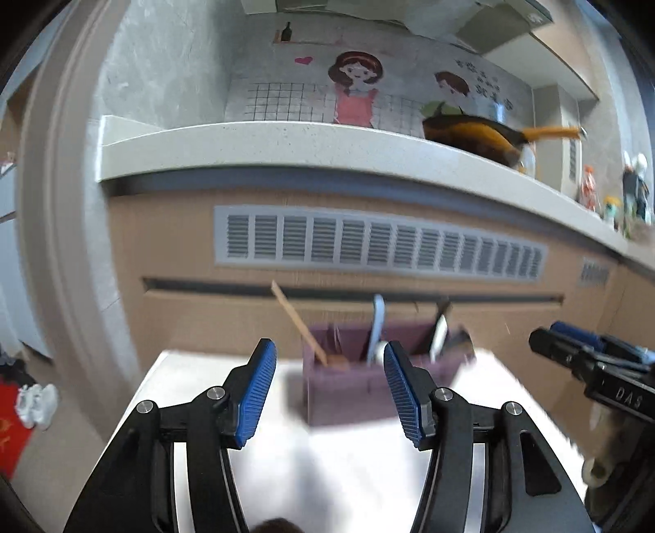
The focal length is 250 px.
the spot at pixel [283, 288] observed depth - 0.347m
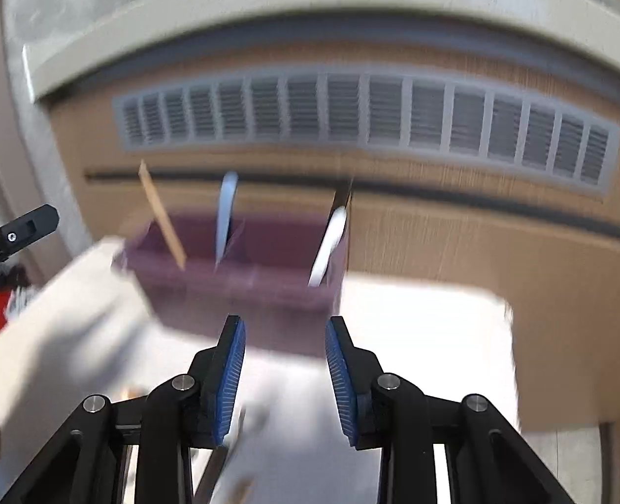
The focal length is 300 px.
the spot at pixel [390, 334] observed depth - 0.279m
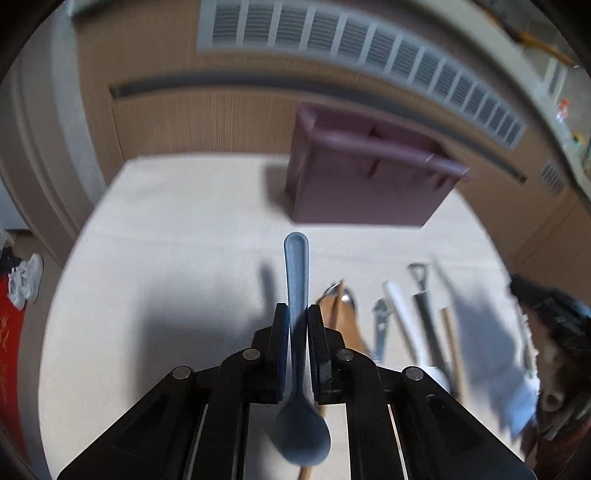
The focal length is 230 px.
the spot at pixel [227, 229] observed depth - 0.210m
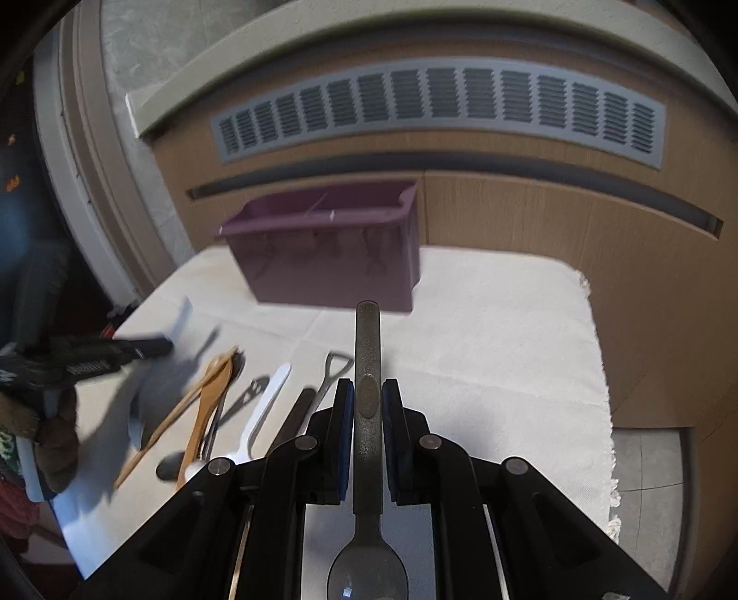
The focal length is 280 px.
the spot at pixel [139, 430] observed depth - 0.196m
